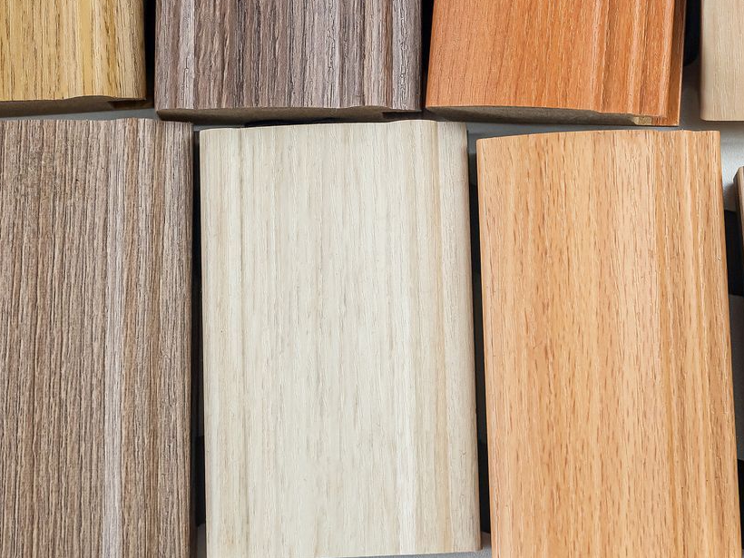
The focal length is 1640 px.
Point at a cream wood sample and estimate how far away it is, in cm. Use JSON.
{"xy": [338, 343], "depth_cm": 37.6}
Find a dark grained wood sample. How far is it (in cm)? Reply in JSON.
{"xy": [53, 347], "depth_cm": 37.6}
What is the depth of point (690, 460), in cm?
36.8
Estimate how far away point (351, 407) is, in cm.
37.5
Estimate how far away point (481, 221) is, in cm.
37.8
